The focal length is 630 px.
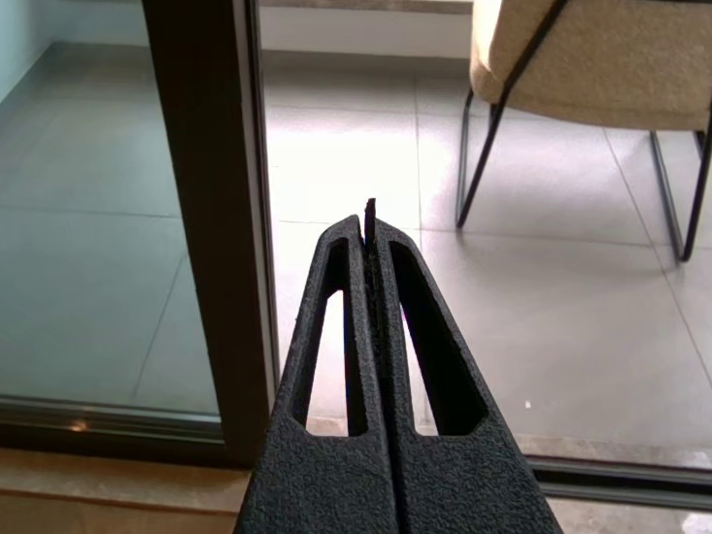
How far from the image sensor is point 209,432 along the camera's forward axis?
1106 mm

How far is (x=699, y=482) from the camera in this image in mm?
1206

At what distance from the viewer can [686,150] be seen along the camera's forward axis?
2056 millimetres

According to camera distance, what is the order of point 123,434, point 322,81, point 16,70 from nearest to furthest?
point 16,70 < point 123,434 < point 322,81

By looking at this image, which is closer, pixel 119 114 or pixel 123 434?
pixel 119 114

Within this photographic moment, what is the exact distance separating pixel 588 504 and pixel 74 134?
103.5cm

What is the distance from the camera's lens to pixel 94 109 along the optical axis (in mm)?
671

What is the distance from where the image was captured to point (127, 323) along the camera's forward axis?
0.931 m

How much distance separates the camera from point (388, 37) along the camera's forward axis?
7.481 ft

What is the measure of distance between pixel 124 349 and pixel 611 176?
1.549 metres

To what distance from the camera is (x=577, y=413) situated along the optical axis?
1.334 m

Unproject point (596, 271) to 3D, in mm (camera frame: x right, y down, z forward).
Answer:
(606, 14, 1654)

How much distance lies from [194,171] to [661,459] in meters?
1.065

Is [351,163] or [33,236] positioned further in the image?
[351,163]

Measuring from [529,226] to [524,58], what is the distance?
501 mm

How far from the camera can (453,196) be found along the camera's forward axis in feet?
6.068

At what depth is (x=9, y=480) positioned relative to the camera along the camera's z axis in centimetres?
109.9

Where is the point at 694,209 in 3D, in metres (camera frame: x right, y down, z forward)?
(0.791, -0.134, 1.548)

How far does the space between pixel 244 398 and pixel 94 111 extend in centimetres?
51.4

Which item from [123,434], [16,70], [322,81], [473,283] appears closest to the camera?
[16,70]

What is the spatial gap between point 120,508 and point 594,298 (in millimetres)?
1162

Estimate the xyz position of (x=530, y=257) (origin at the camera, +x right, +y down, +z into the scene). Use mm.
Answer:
(448, -20, 1678)

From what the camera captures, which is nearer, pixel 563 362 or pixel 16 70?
pixel 16 70
